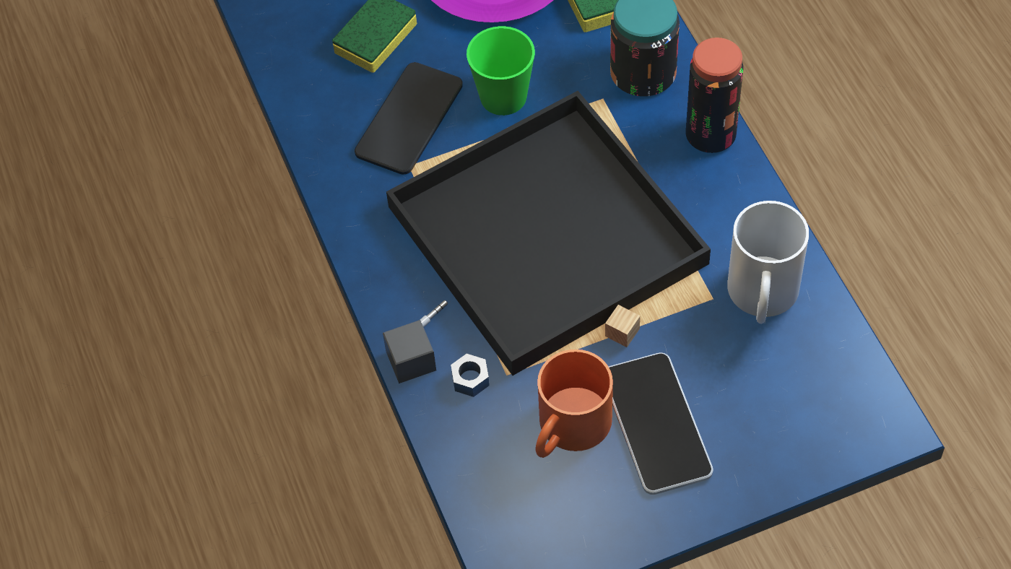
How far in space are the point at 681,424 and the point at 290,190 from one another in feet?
4.371

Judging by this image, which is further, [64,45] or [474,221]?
[64,45]

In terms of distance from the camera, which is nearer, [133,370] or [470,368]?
[470,368]

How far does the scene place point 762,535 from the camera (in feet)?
9.338

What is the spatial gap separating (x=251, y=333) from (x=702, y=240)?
1128 mm

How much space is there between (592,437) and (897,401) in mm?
337

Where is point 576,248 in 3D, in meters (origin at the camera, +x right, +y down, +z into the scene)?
(0.082, -0.041, 2.182)

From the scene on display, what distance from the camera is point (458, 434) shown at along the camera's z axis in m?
2.062

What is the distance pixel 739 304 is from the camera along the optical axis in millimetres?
2127

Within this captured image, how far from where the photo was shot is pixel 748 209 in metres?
2.073

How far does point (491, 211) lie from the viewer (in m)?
2.214

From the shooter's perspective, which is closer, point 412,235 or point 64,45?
point 412,235

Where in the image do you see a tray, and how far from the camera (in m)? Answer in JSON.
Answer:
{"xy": [547, 230], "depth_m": 2.197}

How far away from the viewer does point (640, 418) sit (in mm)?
2055

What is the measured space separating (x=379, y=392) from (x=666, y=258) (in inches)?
36.98

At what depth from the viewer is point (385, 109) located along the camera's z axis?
229.4 cm

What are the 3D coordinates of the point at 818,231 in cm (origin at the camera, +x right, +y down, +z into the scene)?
(51.8, -8.8, 313.4)

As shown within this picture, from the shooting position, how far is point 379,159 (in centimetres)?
225.4
